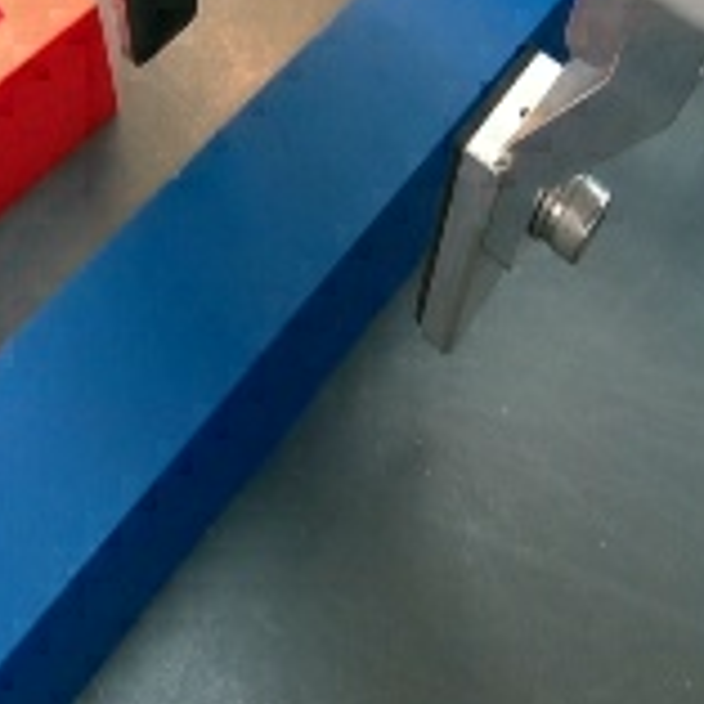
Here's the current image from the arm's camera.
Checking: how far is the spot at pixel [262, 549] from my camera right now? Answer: 15.5 cm
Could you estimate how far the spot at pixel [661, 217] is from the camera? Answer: 19.9 cm
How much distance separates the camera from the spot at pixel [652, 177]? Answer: 20.5 cm
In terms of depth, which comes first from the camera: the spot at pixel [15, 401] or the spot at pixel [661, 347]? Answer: the spot at pixel [15, 401]
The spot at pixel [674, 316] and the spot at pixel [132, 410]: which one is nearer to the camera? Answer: the spot at pixel [132, 410]
